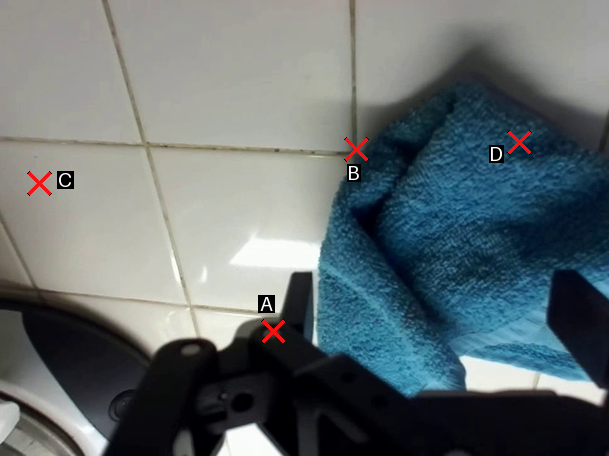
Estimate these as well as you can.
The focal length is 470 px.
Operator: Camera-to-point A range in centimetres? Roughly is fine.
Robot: 12 cm
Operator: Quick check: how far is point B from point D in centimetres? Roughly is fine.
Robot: 8 cm
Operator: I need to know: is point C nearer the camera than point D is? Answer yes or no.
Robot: no
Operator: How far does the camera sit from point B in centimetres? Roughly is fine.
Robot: 22 cm
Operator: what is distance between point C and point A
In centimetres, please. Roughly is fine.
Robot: 23 cm
